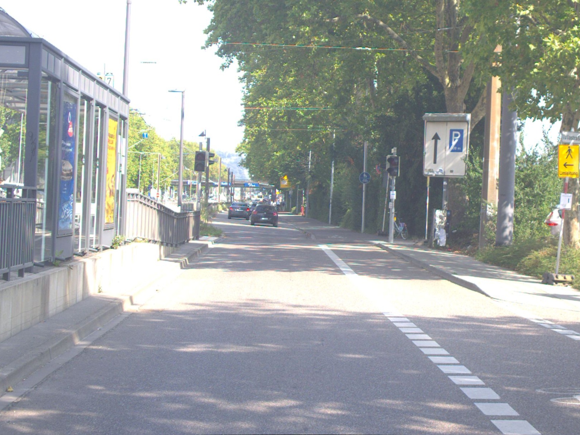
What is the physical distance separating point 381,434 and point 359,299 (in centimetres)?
1046

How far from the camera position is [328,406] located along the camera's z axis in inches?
348

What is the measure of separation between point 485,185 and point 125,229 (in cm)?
1932

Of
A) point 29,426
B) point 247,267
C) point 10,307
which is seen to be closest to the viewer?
point 29,426

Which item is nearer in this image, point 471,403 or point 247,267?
point 471,403

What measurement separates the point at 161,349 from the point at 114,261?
6.67m

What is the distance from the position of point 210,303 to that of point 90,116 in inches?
119

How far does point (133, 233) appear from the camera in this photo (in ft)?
67.8

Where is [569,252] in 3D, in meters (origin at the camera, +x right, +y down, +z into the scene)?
(5.30, 0.65, 23.54)

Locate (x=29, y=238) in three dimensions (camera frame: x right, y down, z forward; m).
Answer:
(-2.71, 0.21, 12.88)

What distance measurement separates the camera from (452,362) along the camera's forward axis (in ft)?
36.8

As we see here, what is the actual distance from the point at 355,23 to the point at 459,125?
22.3 ft

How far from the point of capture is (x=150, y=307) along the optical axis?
16.7 m

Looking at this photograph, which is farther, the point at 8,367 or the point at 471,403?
the point at 8,367

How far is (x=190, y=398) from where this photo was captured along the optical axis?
904cm

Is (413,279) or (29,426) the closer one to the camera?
(29,426)

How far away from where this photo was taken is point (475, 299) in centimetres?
1861

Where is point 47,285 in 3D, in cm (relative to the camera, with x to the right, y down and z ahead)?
(-258, 72, 1322)

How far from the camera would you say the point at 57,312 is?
45.4 feet

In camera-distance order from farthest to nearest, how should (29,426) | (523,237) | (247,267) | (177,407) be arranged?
(523,237), (247,267), (177,407), (29,426)

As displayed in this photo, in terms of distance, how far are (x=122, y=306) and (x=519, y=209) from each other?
1954 cm

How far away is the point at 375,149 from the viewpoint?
6793 cm

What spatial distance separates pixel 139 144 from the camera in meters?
21.9
